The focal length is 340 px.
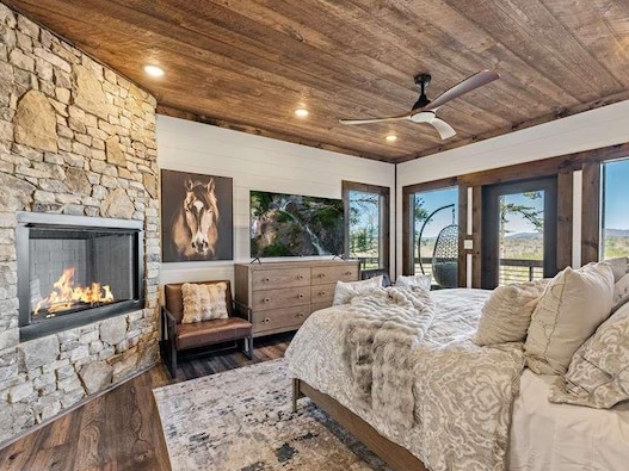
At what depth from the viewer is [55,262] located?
2917mm

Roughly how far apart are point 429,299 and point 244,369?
2024 mm

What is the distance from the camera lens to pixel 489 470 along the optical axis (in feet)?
4.41

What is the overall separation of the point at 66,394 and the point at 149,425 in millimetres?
748

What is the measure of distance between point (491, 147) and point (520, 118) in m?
0.54

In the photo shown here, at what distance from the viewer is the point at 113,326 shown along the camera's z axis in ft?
10.4

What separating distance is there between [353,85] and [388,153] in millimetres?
2538

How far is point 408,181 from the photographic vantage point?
587 cm

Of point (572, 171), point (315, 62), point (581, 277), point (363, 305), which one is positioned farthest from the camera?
point (572, 171)

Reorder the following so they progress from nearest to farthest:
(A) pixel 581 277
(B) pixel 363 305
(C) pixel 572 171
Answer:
(A) pixel 581 277
(B) pixel 363 305
(C) pixel 572 171

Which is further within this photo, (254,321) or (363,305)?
(254,321)

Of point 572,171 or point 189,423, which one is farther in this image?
point 572,171

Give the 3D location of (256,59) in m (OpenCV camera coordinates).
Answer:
(-0.48, -1.47, 2.91)

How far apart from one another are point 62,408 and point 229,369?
135 cm

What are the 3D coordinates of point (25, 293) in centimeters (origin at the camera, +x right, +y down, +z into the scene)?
(-201, 41, 251)

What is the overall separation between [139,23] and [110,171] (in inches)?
51.1

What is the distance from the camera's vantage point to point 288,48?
2726 millimetres

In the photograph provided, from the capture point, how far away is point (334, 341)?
222cm

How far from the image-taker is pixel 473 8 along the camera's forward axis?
221 centimetres

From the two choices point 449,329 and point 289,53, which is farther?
point 289,53

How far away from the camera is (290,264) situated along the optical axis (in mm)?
4376

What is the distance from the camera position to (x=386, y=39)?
8.41 ft

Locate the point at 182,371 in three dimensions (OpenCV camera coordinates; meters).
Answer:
(-1.32, 1.37, 3.52)
